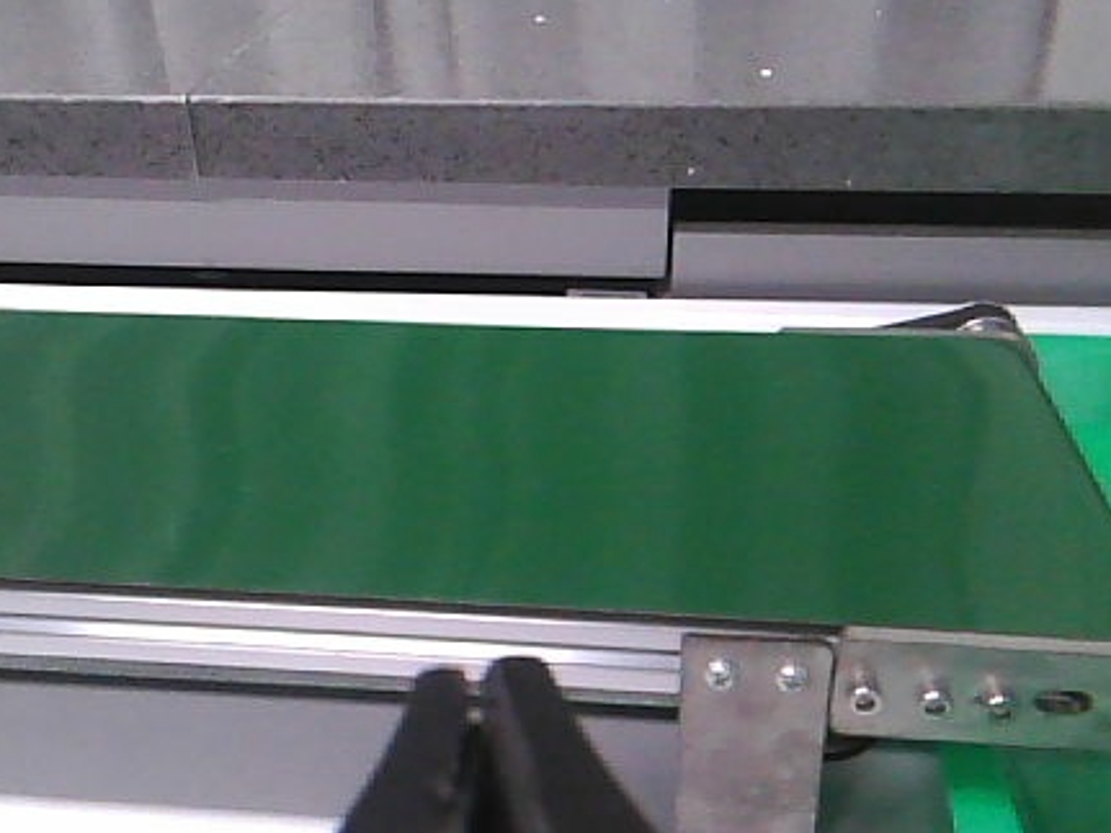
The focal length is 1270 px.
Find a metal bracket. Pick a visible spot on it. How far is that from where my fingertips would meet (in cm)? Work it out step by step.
Where the fingertips would meet: pixel (503, 762), depth ≈ 11.7 cm
Metal bracket: pixel (751, 689), depth ≈ 28.9 cm
Ahead = object depth - fingertip depth = 28.9 - 11.7 = 17.2 cm
Right of the fingertips ≈ 6.1 cm
Down from the fingertips ≈ 3.1 cm
Distance = √(ahead² + right² + down²) = √(17.2² + 6.1² + 3.1²) = 18.5 cm
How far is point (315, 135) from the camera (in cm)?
57.5
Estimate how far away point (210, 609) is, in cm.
30.1
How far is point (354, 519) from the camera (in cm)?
32.6
